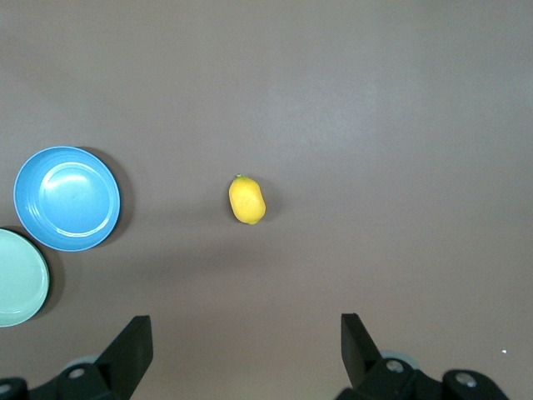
How wide is the lemon, for grasping purposes? In inches, please.
2.3 inches
The blue plate located at (67, 197) — how wide is it in reality? In inches, please.
7.7 inches
Quick question, how long is the lemon? In inches, please.
3.7 inches
